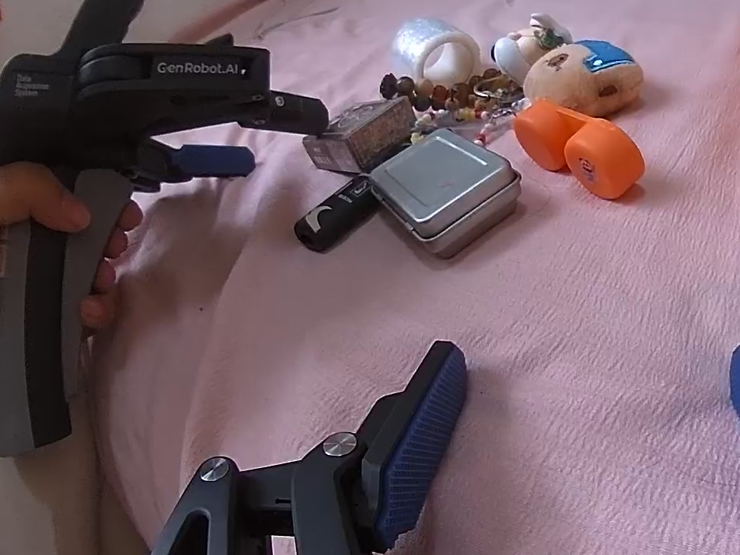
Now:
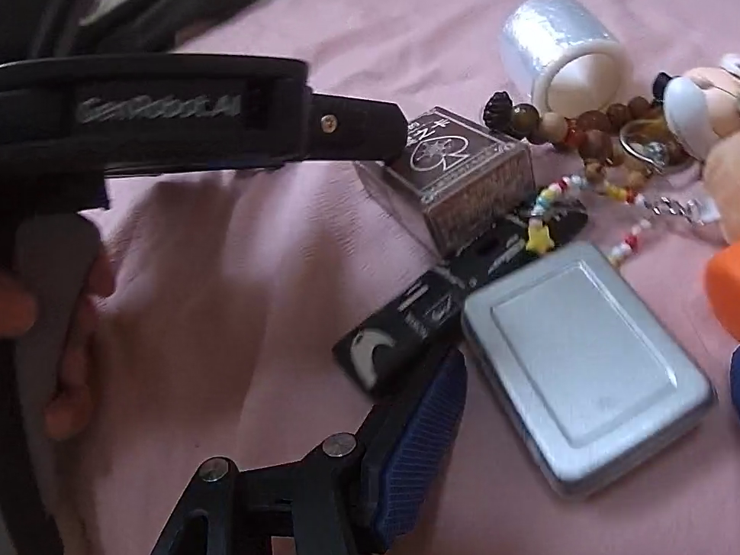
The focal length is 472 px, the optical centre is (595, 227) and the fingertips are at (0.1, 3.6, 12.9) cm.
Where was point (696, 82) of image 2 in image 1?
[512, 37]
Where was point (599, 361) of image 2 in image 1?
[444, 170]
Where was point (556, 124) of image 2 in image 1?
[425, 84]
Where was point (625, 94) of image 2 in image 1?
[480, 69]
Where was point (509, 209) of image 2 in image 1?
[402, 139]
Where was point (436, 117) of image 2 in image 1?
[353, 107]
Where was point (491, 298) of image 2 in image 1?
[386, 165]
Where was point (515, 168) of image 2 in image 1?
[400, 111]
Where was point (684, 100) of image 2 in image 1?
[505, 49]
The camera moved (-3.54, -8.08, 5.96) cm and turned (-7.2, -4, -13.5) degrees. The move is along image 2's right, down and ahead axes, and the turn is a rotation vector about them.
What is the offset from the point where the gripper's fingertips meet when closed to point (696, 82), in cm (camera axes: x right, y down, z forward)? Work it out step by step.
Match in image 1: (512, 37)
Lens distortion: too large to triangulate
Depth by eye ≈ 15.4 cm
Right of the camera ≈ 3.5 cm
Down from the camera ≈ -5.0 cm
Offset = (right, down, depth) - fingertips = (3.5, -5.0, 15.4) - (0.1, 3.6, 12.9) = (3.4, -8.6, 2.5) cm
Would the fingertips close on that exact spot? no
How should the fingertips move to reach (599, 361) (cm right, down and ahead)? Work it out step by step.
Match in image 1: (444, 170)
Lens distortion: small
Corrected for the turn = (444, 170) rotated by (7.2, 4, 13.5) degrees = (500, 80)
Parallax in y = 80 - 361 = -281 px
Pixels from centre = 80 - 227 = -147 px
Depth = (focal length · move down - pixels from centre · move ahead) / parallax = (472 · (-8.08) - (-147) · 5.96) / (-281) = (-3813.76 - (-876.12)) / (-281) = -2937.64 / (-281) = 10.5 cm
Right of the camera = (x - centre x) · depth / focal length = (599 - 595) · 10.5 / 472 = 0.1 cm
Down from the camera = (y - centre y) · depth / focal length = (361 - 227) · 10.5 / 472 = 3.0 cm
Offset = (right, down, depth) - fingertips = (0.1, 3.0, 10.5) - (0.1, 3.6, 12.9) = (0.0, -0.6, -2.4) cm
Would the fingertips close on that exact spot? maybe
